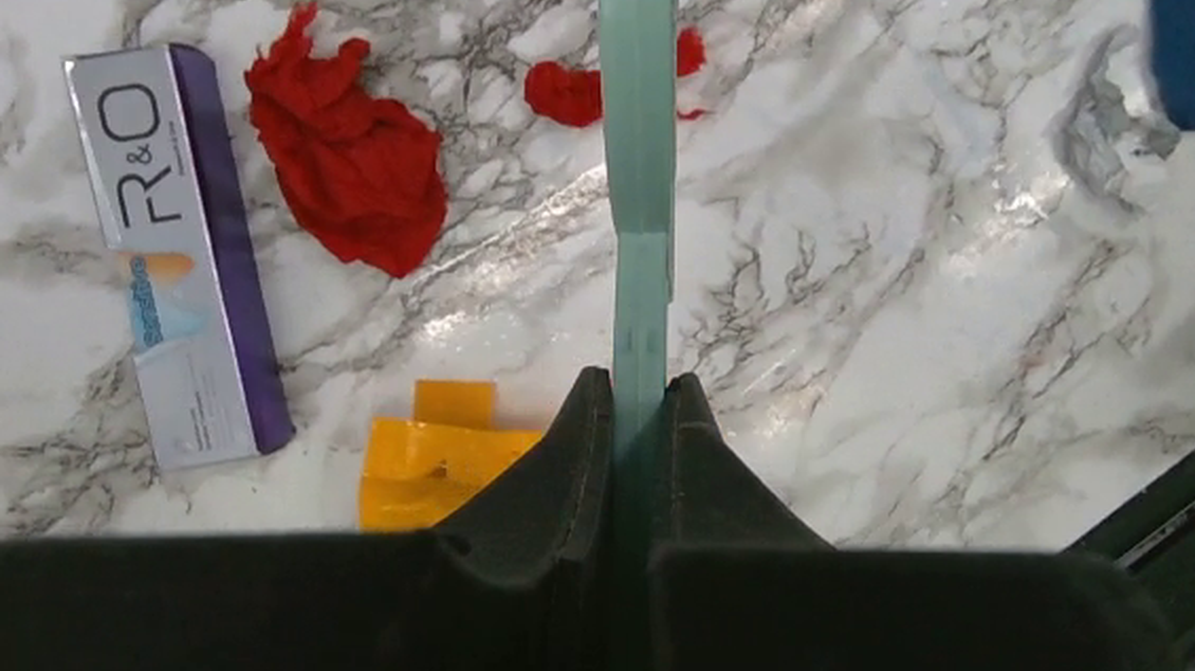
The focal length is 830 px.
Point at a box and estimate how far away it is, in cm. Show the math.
Position in the image: (149, 104)
Edges: (135, 48), (225, 460)
Size in the image = sqrt((225 - 135)^2 + (460 - 48)^2) = 422 px
Real size ≈ 18.5 cm
Distance from the camera = focal length * real size / size in the image = 830 * 18.5 / 422 = 36.4 cm
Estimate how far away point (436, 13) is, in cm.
39.3
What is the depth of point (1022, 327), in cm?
41.6
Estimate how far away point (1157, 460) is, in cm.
42.5
